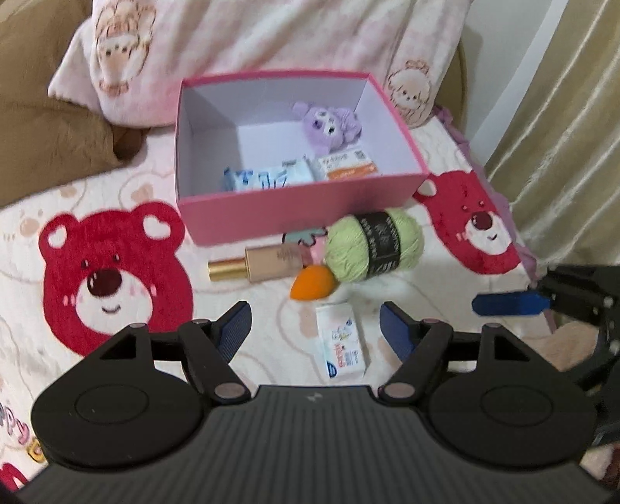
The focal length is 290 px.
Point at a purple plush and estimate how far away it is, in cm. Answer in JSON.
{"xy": [328, 128], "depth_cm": 41.7}
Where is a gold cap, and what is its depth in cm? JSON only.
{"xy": [229, 268], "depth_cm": 32.1}
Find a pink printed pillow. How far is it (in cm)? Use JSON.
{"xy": [123, 67], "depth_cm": 27.3}
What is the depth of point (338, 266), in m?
0.322
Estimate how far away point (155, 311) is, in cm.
29.2
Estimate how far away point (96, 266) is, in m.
0.295
